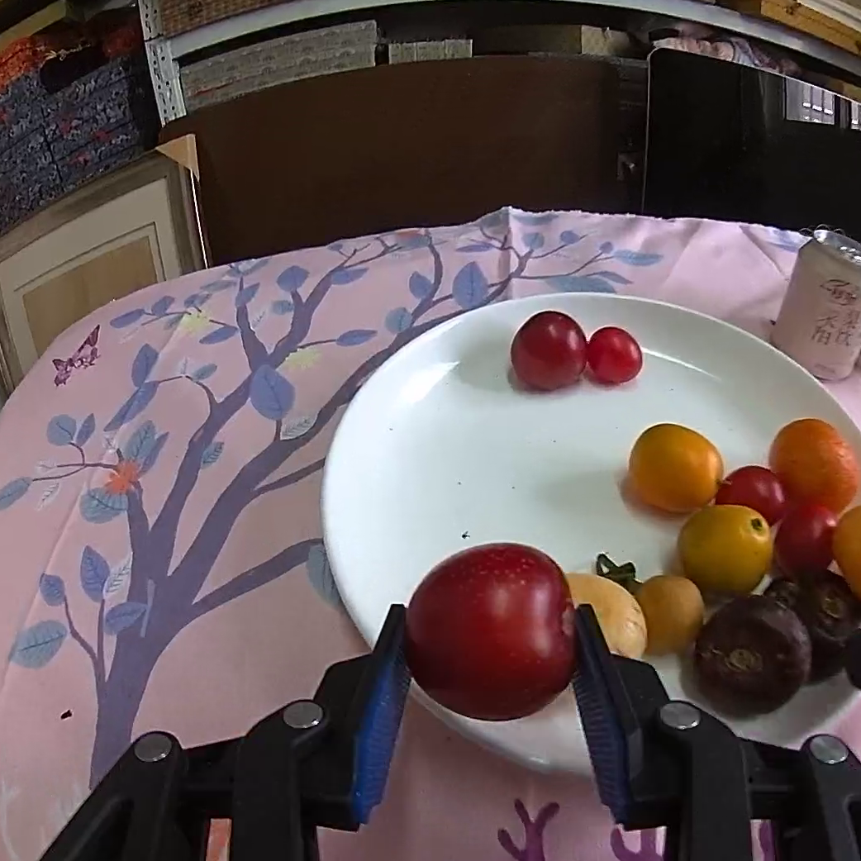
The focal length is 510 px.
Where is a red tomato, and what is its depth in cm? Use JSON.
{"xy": [489, 620], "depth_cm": 9.5}
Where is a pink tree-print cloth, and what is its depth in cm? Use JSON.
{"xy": [131, 571], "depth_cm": 20.3}
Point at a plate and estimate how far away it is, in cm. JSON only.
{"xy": [444, 459], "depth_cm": 23.3}
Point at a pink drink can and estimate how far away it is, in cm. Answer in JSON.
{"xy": [834, 295], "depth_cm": 24.0}
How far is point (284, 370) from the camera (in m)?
0.292
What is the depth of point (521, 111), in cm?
75.1
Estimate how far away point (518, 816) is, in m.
0.144
